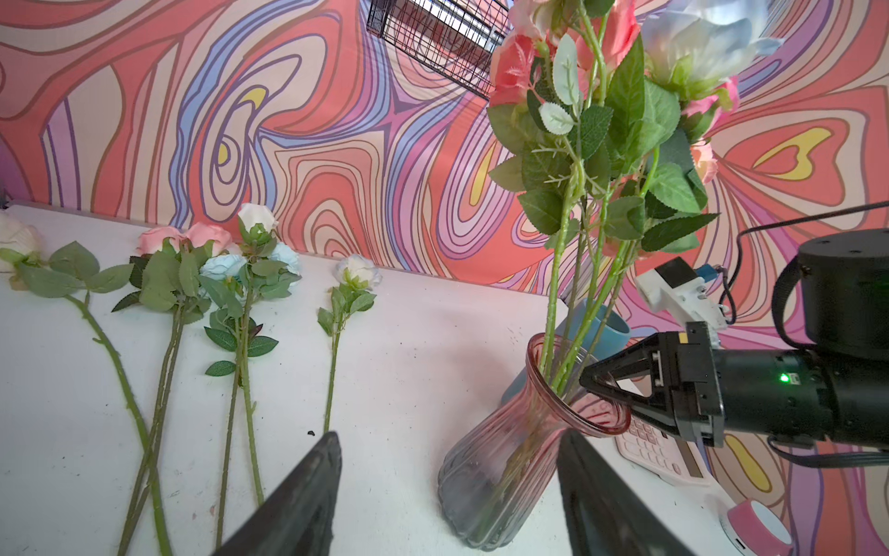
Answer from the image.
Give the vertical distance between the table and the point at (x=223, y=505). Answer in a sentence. The point at (x=223, y=505) is 0.000 m above the table.
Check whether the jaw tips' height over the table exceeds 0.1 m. Yes
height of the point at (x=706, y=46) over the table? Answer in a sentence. The point at (x=706, y=46) is 0.453 m above the table.
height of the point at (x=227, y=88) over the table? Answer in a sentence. Relative to the table, the height of the point at (x=227, y=88) is 0.223 m.
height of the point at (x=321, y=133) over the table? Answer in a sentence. The point at (x=321, y=133) is 0.206 m above the table.
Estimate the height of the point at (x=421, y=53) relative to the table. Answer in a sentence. Measured up from the table, the point at (x=421, y=53) is at 0.383 m.
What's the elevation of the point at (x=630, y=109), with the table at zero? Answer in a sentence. Measured up from the table, the point at (x=630, y=109) is at 0.399 m.
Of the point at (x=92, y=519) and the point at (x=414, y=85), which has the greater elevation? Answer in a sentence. The one that's higher is the point at (x=414, y=85).
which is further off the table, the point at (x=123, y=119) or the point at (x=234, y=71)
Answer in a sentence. The one that's higher is the point at (x=234, y=71).
